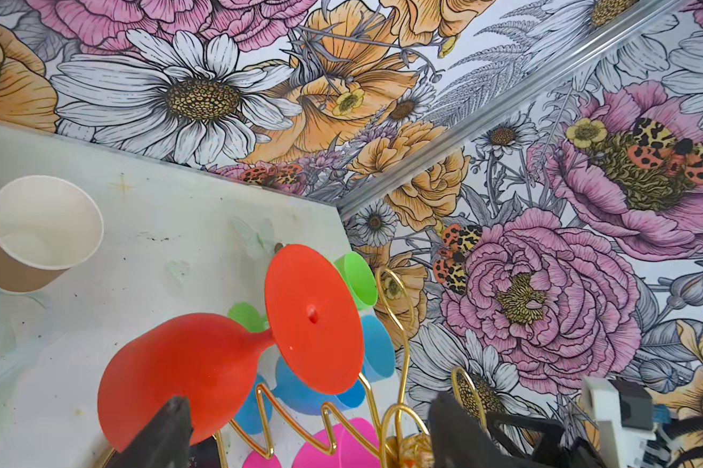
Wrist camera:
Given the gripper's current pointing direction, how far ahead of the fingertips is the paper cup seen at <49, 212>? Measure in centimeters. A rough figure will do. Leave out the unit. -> 24
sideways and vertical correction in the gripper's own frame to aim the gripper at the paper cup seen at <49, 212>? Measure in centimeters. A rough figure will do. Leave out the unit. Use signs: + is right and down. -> [-24, 6]
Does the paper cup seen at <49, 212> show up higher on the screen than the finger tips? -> yes
